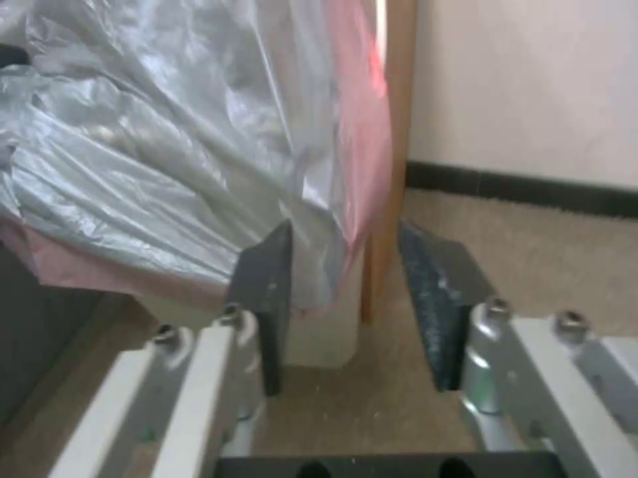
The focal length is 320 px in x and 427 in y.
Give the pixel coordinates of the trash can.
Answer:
(319,332)

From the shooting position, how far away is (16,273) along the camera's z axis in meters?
0.370
